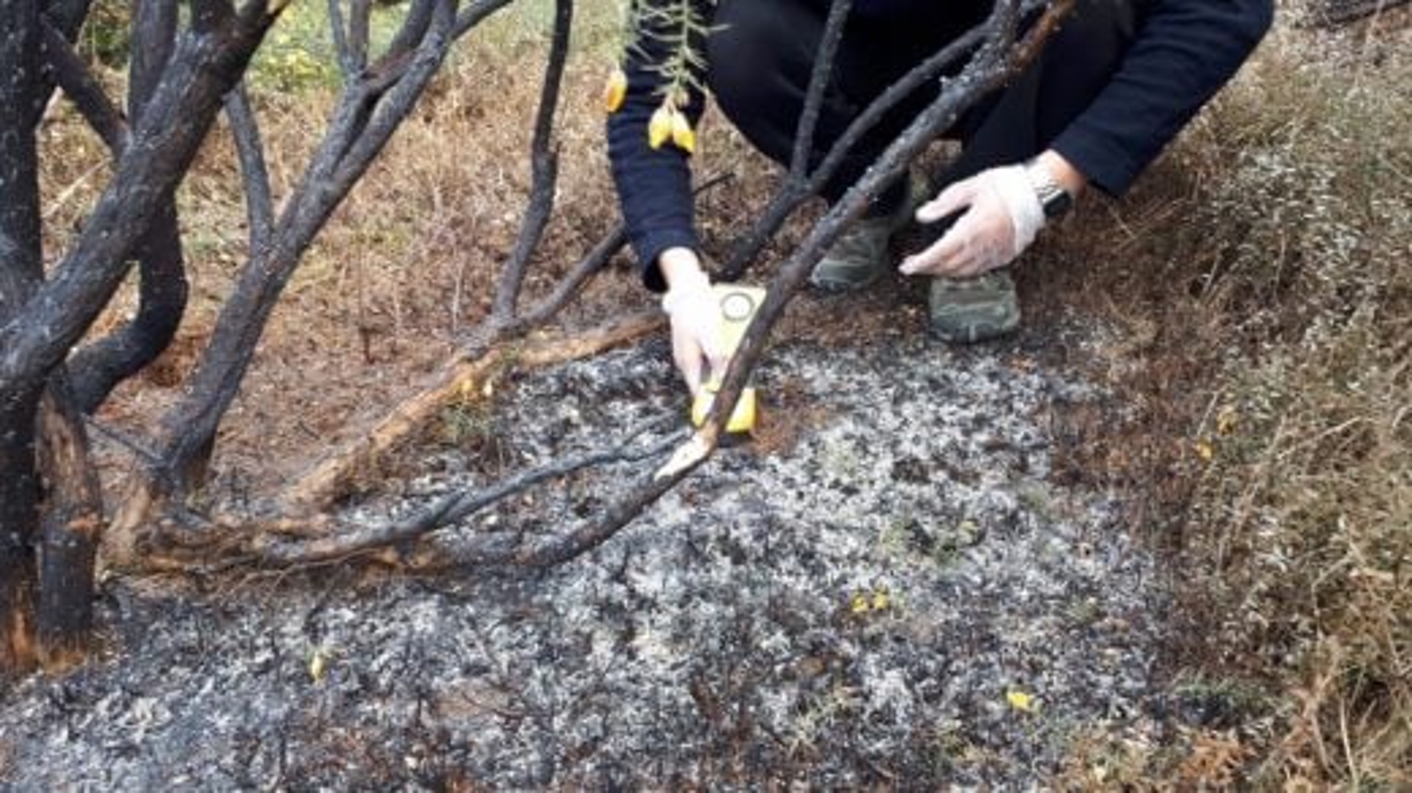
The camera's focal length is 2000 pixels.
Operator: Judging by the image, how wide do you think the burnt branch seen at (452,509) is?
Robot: 0.1 feet
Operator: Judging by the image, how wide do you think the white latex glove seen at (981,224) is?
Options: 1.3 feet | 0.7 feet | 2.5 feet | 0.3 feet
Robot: 0.3 feet
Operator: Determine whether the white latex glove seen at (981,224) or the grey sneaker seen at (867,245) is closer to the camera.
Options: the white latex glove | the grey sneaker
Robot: the white latex glove
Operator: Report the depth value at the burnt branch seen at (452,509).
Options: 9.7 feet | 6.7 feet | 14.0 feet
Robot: 6.7 feet
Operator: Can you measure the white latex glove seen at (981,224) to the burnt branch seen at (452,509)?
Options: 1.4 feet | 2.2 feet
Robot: 2.2 feet
